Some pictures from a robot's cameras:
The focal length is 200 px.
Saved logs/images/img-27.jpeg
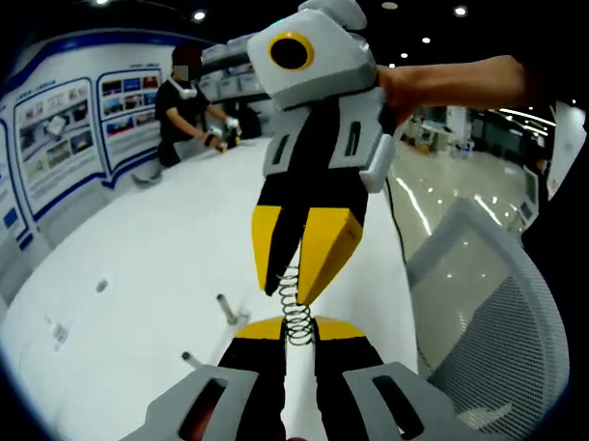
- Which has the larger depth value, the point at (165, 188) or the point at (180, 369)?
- The point at (165, 188).
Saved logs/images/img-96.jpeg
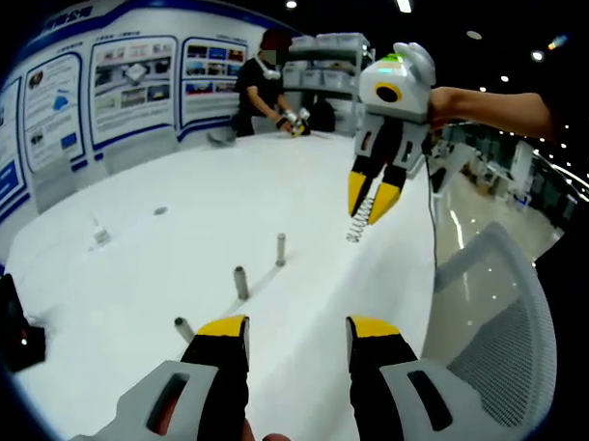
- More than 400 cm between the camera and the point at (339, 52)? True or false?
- False.
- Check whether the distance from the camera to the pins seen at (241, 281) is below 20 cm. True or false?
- False.
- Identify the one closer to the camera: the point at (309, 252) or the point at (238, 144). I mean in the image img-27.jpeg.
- The point at (309, 252).
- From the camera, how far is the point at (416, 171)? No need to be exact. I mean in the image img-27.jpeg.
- Around 332 cm.
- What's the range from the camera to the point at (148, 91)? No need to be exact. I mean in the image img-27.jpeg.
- Around 157 cm.
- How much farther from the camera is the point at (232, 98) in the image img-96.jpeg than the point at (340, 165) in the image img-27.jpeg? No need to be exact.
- 209 cm.
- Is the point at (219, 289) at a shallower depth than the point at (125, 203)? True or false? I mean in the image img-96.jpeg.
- True.
